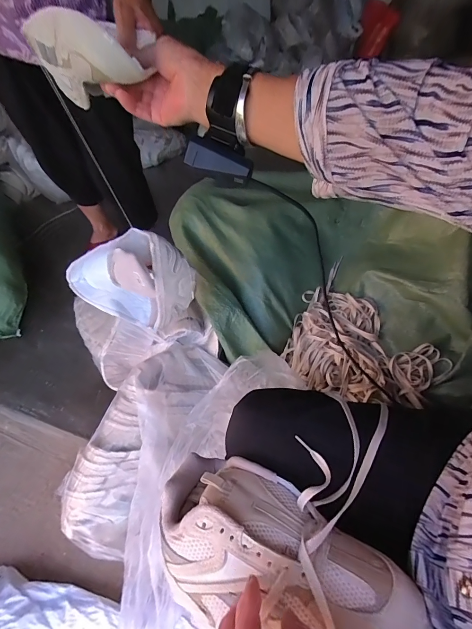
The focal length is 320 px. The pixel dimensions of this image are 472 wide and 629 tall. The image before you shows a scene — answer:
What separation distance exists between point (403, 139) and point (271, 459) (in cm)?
31.0

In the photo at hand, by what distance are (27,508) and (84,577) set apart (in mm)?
216

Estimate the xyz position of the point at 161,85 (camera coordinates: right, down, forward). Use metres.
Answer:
(-0.084, -0.258, 0.359)

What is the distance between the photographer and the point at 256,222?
784mm

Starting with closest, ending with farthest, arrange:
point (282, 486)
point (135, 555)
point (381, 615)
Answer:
point (381, 615) < point (282, 486) < point (135, 555)

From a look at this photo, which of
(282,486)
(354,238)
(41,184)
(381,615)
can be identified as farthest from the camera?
(41,184)

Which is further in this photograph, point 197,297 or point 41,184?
point 41,184

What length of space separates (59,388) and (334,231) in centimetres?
87.7

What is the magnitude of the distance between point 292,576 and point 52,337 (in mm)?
1013

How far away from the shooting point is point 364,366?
69.3 cm

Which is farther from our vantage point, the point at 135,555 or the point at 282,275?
the point at 282,275

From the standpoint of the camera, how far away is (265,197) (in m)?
0.827

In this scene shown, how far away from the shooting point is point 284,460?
33.3 cm

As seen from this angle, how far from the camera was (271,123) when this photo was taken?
0.955ft

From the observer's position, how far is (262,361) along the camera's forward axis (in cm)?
66.0

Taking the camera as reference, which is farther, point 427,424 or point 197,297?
point 197,297

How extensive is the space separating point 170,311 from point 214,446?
0.264 meters

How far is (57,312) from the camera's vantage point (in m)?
1.159

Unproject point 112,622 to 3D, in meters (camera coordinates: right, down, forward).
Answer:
(-0.210, 0.525, 0.544)

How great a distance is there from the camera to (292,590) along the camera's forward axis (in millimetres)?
257

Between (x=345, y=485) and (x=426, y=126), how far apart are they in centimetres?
31.4

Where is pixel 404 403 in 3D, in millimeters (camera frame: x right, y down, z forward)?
(365, 193, 690)

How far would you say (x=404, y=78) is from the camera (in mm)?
229
